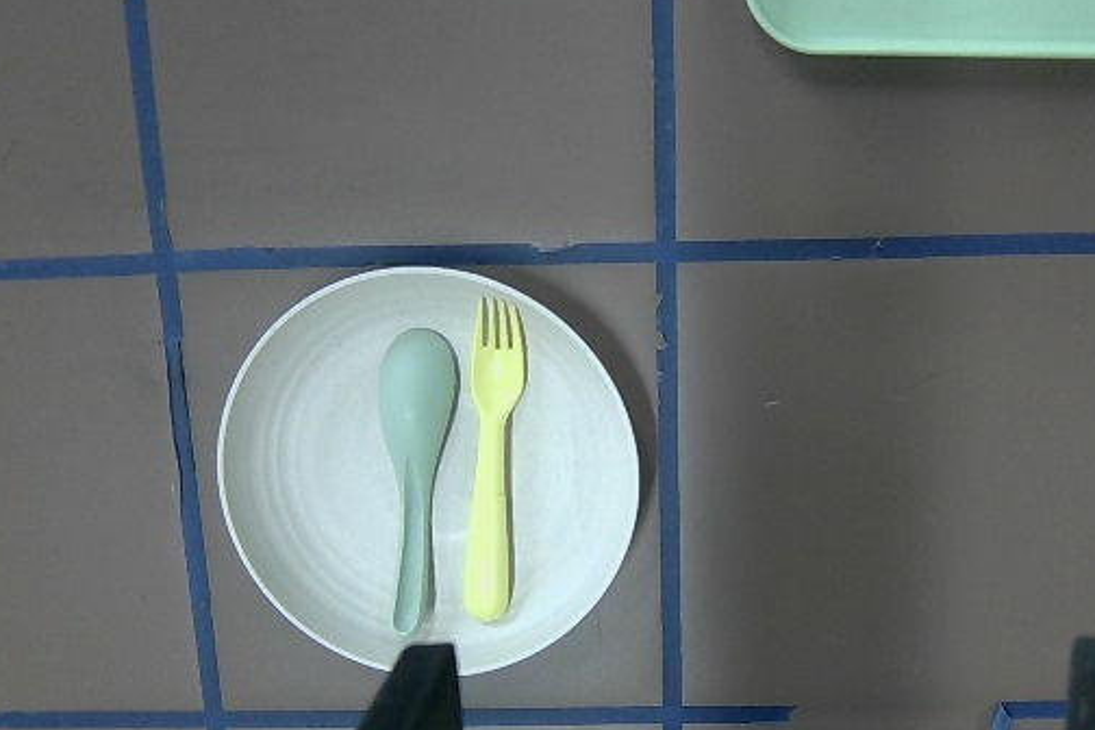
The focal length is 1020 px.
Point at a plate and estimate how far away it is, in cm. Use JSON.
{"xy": [307, 485], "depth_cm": 50.2}
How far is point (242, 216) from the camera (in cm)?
48.1
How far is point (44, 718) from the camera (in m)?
0.532
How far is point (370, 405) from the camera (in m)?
0.497
